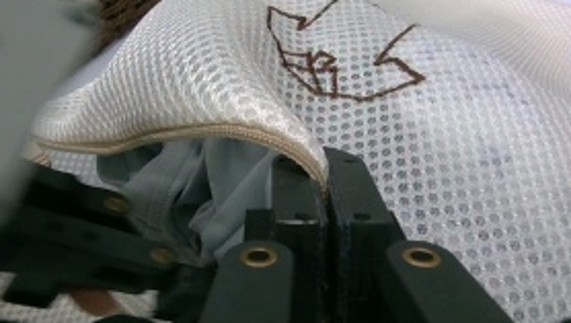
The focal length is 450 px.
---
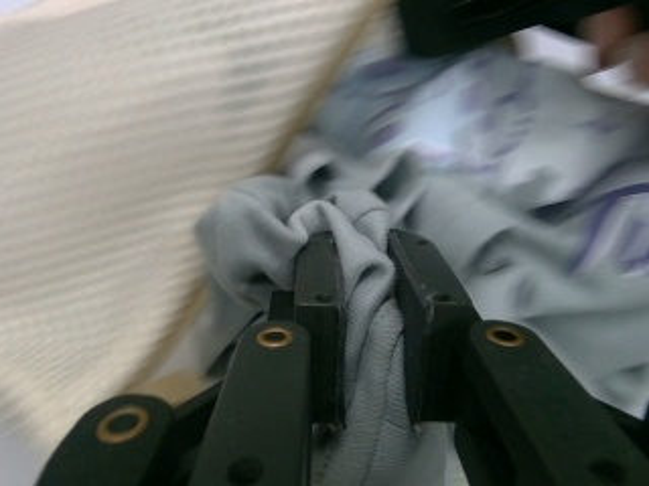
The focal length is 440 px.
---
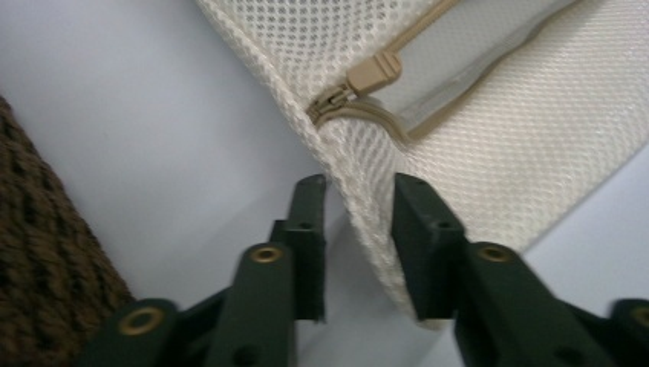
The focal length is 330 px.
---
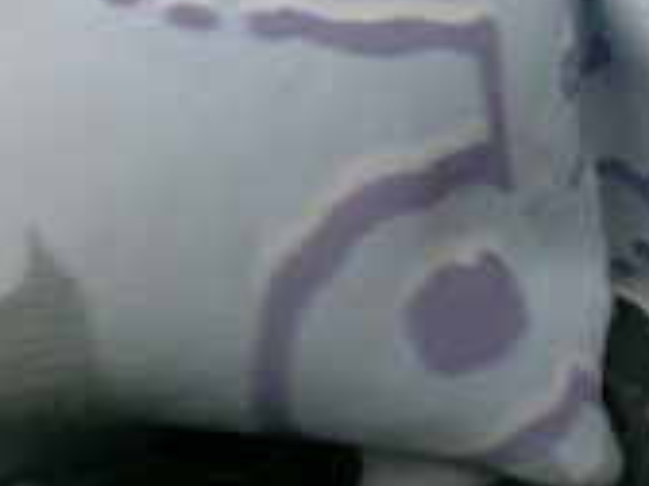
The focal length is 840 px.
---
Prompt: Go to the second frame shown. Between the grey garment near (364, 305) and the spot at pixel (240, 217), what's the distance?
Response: 1.3 in

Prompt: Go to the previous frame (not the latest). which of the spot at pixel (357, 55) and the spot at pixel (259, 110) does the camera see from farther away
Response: the spot at pixel (259, 110)

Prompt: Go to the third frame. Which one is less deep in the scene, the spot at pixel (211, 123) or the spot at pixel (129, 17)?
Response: the spot at pixel (211, 123)

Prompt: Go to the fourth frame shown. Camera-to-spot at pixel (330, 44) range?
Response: 2.9 in

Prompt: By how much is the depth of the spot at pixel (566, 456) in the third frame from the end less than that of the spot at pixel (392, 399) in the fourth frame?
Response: 0.8 in

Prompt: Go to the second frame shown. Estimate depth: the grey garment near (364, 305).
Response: 3.4 in

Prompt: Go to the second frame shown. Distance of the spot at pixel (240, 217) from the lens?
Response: 3.9 in

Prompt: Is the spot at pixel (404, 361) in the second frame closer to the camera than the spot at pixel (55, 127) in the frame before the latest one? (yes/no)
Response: yes

